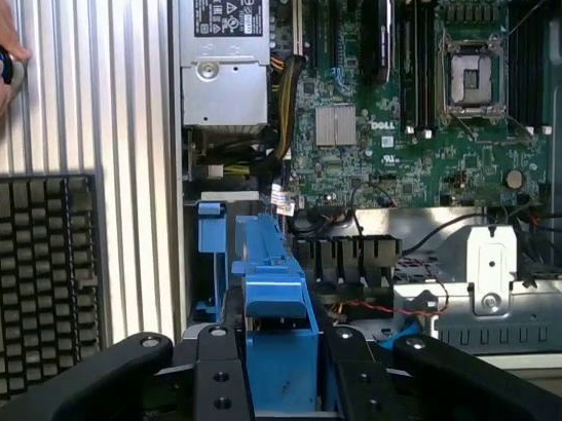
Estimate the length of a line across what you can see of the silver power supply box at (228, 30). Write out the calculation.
Actual size ≈ 6.4 cm
Edges: (181, 31), (269, 30)
Apparent size = √((269 − 181)² + (31 − 30)²) = 88 px
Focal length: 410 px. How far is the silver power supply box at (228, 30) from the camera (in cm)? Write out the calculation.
Depth = focal length × actual size ÷ apparent size = 410 × 6.4 ÷ 88 = 29.8 cm
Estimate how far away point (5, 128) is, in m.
0.465
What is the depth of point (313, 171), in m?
0.454
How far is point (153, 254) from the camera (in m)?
0.476
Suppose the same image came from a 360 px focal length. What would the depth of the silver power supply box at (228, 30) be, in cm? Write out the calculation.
Depth = focal length × actual size ÷ apparent size = 360 × 6.4 ÷ 88 = 26.2 cm
